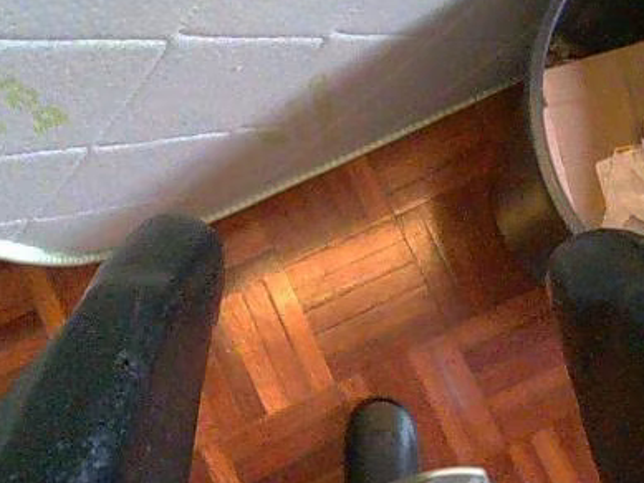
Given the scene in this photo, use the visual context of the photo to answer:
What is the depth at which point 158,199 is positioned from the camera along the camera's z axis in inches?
21.93

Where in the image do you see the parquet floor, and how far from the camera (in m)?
(356,301), 0.676 m

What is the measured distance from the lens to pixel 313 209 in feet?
2.261

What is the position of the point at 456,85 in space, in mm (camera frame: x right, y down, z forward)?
(123, -143, 608)

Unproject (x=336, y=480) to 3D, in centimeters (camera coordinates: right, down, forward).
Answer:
(1.4, 23.4, 65.7)

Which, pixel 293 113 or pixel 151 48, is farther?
pixel 293 113

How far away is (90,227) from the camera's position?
55.1 centimetres

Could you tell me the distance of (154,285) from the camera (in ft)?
0.252

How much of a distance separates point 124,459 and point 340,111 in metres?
0.504

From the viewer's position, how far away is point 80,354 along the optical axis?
6.5 centimetres

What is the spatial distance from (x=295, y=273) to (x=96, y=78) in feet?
1.227

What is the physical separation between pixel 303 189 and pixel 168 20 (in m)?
0.383

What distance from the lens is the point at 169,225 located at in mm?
95

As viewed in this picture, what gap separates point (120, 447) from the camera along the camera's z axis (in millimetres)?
60

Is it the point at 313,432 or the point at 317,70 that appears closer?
the point at 317,70

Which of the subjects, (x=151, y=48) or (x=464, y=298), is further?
(x=464, y=298)

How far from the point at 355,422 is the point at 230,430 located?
126mm

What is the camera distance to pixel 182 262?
84 mm
